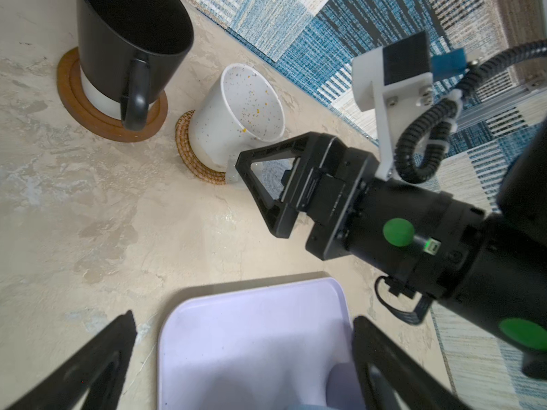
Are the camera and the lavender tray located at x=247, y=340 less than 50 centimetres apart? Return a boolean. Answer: True
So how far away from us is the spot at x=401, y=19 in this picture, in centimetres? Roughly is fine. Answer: That's 49 centimetres.
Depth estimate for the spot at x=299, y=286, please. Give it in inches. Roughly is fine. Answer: Its depth is about 14 inches.
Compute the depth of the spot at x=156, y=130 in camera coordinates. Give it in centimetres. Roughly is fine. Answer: The depth is 26 centimetres.
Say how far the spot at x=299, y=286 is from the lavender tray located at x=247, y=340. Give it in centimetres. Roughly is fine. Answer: It's about 11 centimetres.
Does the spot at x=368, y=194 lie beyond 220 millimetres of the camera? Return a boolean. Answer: False
